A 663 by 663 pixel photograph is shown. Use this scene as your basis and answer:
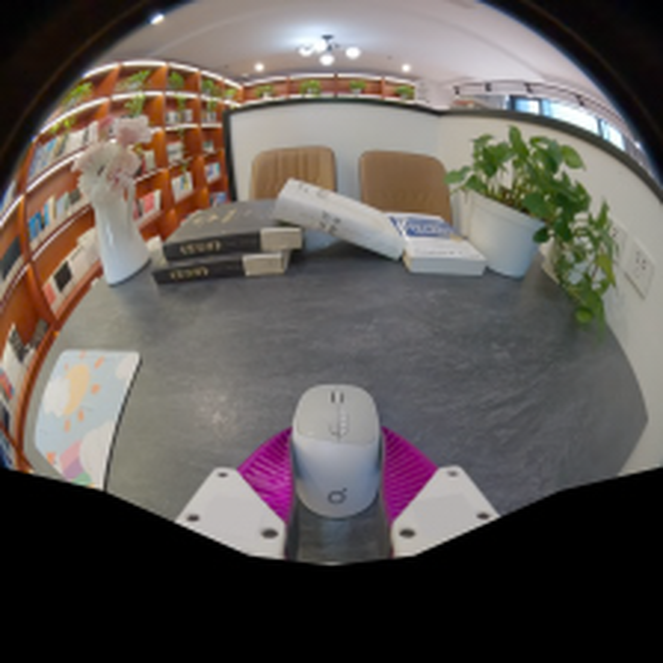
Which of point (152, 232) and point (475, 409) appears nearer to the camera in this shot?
point (475, 409)

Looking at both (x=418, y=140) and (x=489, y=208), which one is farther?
(x=418, y=140)

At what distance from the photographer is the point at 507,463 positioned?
0.163 m

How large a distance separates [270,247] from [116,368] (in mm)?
279

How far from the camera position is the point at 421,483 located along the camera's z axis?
88mm

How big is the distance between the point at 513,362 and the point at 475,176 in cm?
28.6

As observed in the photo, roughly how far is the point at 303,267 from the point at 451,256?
9.17 inches

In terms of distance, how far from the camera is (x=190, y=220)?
1.341ft

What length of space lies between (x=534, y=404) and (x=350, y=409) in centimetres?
21.7

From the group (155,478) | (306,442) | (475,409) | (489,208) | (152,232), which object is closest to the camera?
(306,442)

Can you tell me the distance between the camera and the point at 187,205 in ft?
8.053

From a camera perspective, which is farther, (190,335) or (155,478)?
(190,335)

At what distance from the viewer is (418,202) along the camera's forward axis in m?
0.932

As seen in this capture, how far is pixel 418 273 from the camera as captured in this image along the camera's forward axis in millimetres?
377

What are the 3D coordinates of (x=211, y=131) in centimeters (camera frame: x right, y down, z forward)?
(-165.5, -273.2, 242.4)

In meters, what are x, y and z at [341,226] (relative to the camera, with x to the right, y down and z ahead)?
(0.014, -0.154, 0.361)

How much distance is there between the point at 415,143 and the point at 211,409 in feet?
4.829

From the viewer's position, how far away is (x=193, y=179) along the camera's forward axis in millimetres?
2308

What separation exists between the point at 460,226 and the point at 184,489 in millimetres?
1301

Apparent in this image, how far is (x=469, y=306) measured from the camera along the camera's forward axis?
1.047 ft

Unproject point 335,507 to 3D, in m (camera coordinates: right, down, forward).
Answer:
(0.002, 0.103, 0.126)

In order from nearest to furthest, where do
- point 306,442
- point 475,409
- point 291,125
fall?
point 306,442 < point 475,409 < point 291,125

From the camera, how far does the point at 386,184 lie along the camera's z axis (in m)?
0.883
